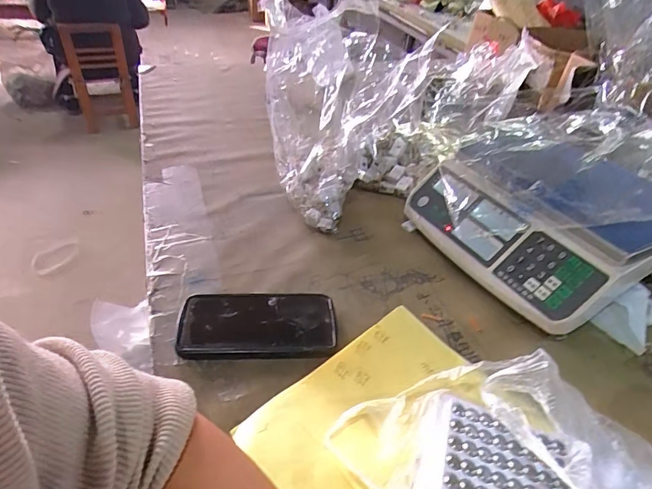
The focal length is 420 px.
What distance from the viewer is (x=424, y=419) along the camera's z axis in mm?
360

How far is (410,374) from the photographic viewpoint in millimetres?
409

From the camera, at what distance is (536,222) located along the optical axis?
501 millimetres

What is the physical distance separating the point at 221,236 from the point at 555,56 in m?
0.884

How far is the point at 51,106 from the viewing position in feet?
7.388

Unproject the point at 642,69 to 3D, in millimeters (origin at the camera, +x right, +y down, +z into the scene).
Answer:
(607, -336, 815)

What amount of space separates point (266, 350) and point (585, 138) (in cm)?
49.8

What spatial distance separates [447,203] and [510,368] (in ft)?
0.876

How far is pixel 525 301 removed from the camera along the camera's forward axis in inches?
19.31

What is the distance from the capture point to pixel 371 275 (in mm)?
546

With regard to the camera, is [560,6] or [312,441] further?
[560,6]

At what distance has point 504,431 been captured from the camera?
34.5 centimetres

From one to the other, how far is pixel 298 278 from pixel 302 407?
178 mm

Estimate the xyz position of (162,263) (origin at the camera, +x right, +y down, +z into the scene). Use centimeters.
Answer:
(-20.6, 2.4, 52.7)

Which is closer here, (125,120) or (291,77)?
(291,77)

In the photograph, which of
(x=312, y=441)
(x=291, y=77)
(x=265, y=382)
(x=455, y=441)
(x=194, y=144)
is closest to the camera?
(x=455, y=441)

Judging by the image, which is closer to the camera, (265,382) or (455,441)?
(455,441)

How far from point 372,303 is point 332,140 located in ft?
0.832

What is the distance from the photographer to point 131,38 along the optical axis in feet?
6.524

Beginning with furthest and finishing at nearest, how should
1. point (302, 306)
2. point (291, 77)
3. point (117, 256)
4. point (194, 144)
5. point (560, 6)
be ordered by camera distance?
point (117, 256) > point (560, 6) > point (194, 144) > point (291, 77) > point (302, 306)

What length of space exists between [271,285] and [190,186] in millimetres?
239

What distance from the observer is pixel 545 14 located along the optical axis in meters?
1.090

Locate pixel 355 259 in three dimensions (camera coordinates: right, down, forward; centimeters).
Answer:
(3.9, 2.0, 56.3)
